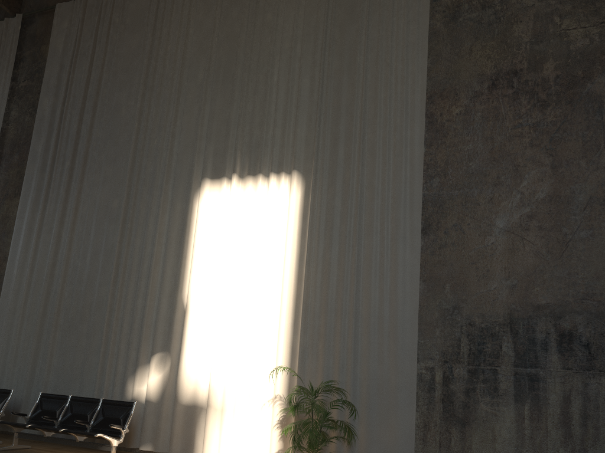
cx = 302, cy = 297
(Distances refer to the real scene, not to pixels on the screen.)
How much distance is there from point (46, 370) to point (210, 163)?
14.8ft

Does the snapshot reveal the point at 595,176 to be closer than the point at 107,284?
Yes

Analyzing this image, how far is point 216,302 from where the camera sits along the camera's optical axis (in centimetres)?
802

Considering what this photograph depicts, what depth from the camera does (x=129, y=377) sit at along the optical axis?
827 cm

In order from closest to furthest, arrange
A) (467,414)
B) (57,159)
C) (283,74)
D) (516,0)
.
(467,414), (516,0), (283,74), (57,159)

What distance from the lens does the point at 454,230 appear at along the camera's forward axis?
6996mm

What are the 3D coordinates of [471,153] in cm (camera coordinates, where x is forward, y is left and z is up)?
(712, -231, 197)

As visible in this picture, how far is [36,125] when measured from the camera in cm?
1030

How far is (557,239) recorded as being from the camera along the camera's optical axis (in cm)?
650

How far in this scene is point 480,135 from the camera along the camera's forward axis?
7.13m

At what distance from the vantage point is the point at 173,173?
886 cm

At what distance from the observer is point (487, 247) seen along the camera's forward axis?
680cm

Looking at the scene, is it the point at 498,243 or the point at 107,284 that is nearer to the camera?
the point at 498,243

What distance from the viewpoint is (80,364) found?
344 inches

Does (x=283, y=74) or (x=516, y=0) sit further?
(x=283, y=74)

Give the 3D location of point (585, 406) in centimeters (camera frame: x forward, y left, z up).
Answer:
(603, -329, -127)

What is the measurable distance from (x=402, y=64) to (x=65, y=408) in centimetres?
705

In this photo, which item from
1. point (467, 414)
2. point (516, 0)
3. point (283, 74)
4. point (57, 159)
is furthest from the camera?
point (57, 159)

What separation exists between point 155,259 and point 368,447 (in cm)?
453

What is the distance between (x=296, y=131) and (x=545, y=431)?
17.8ft

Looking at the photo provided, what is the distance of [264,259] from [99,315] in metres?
3.15

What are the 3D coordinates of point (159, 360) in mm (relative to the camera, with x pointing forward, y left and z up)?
(8130, 2243, -996)

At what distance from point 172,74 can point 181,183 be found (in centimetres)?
214
